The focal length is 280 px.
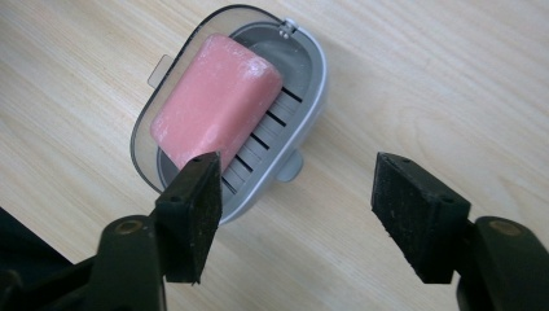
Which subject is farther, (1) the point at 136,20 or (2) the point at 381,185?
(1) the point at 136,20

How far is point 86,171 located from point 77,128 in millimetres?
36

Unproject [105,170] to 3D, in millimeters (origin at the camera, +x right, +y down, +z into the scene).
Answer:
(-141, 13, 234)

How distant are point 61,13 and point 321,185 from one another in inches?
9.83

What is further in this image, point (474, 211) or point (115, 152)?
point (115, 152)

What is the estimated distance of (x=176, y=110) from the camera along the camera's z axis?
0.158 metres

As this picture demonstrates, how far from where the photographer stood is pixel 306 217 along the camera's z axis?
0.709 feet

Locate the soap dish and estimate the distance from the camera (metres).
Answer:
[307,97], 0.159 metres

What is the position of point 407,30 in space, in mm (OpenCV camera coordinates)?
(93, -87, 195)

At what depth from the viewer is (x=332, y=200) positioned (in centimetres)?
21.2

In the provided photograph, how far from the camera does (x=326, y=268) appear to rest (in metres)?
0.218

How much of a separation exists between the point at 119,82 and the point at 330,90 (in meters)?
0.167

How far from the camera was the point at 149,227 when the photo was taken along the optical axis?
6.6cm

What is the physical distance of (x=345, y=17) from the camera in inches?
7.86

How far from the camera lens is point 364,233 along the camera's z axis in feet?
0.695

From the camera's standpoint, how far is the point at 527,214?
7.73 inches

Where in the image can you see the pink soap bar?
(216, 106)

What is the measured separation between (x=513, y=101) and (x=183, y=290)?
0.939ft

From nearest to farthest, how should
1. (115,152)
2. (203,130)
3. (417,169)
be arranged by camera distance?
1. (417,169)
2. (203,130)
3. (115,152)
